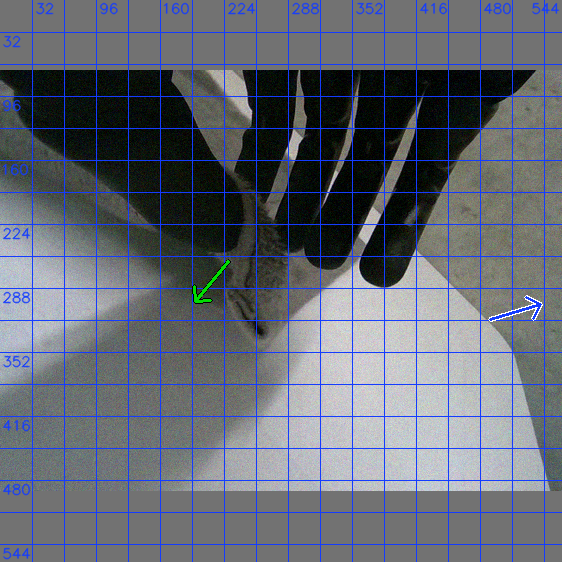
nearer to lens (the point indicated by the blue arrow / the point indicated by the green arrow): The point indicated by the green arrow
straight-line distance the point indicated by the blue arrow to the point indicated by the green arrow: 629 mm
